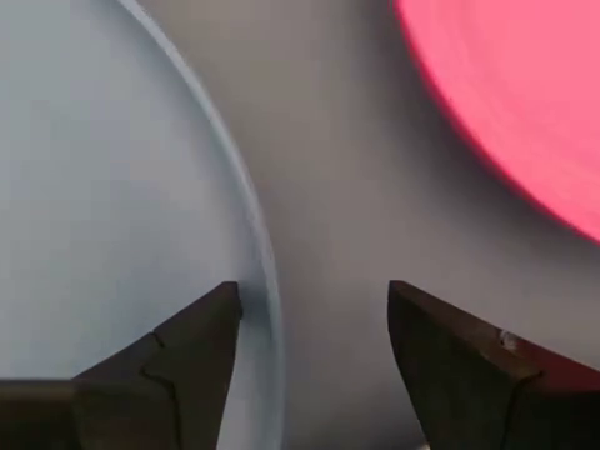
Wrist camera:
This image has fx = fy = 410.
[request] Give the pixel coordinates of a hot pink plate.
[reply] column 546, row 113
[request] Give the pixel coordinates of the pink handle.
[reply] Can't see any pink handle.
